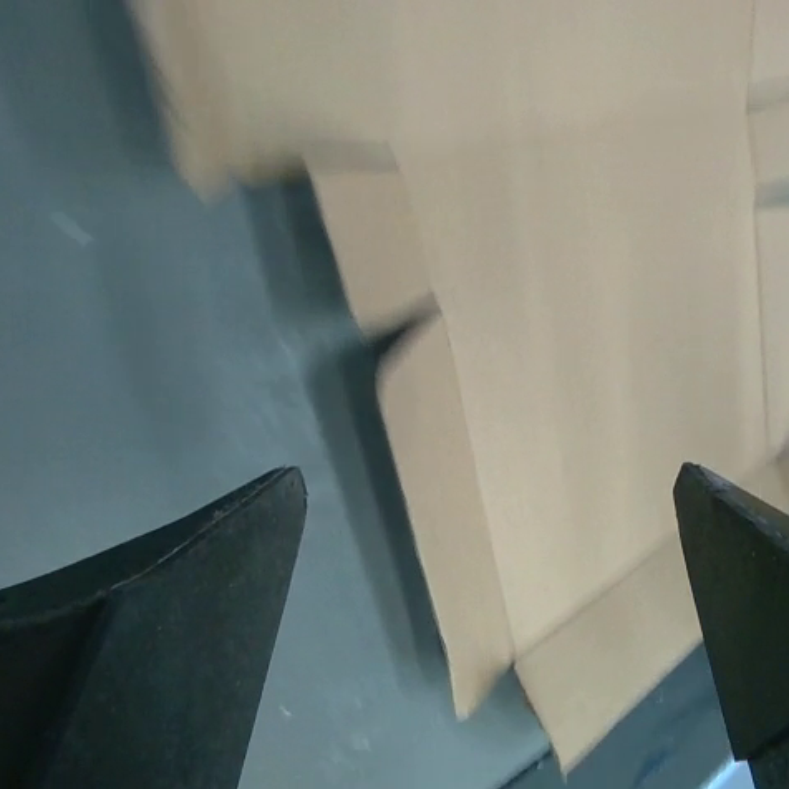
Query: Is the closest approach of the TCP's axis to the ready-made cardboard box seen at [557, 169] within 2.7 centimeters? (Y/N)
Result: N
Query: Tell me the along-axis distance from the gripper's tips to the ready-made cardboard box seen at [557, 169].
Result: roughly 0.194 meters
